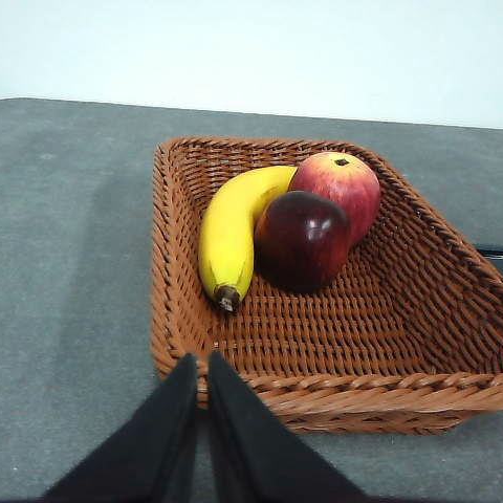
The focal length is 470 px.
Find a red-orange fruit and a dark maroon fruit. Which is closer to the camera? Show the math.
Red-orange fruit: at (340, 186), depth ≈ 33.7 cm
Dark maroon fruit: at (302, 238), depth ≈ 30.0 cm
Comparison: 30.0 < 33.7
Closer to the camera: dark maroon fruit
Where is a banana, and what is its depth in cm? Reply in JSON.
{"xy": [233, 236], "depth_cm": 30.8}
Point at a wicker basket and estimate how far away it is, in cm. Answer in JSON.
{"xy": [174, 272], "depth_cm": 24.3}
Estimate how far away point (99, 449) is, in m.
0.079
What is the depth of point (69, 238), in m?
0.387
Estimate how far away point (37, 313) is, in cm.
30.7
